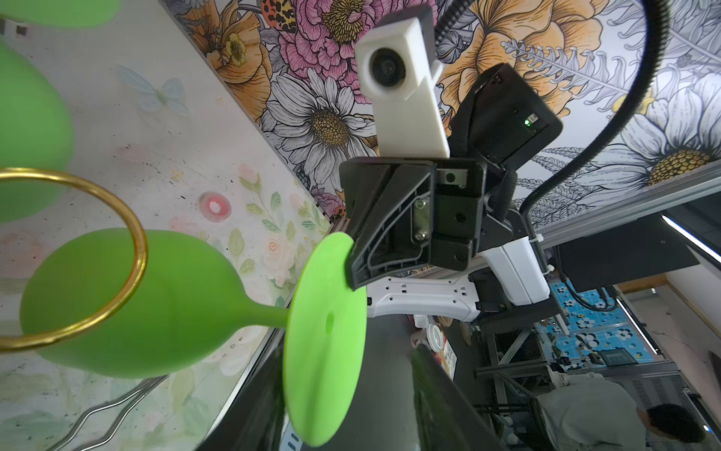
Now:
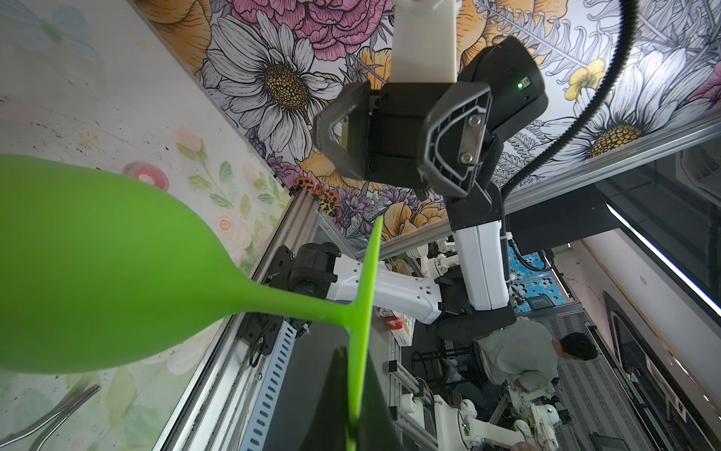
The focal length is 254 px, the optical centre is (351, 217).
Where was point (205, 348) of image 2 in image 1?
[250, 356]
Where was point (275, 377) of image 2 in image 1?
hidden
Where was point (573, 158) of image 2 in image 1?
[627, 186]
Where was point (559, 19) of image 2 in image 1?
[593, 51]
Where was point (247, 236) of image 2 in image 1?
[290, 257]
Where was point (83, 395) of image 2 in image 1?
[157, 379]
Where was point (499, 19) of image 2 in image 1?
[529, 57]
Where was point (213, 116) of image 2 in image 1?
[268, 154]
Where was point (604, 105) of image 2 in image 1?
[657, 130]
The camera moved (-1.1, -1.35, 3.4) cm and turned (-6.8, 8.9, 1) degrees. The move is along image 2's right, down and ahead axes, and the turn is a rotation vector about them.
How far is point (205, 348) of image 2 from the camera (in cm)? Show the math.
Match in image 1: (250, 356)
Lens distortion: small, but non-square pixels can throw off triangulation
Estimated depth: about 36.3 cm
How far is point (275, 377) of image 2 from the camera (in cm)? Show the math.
Match in image 1: hidden, so can't triangulate
Estimated depth: about 43.8 cm
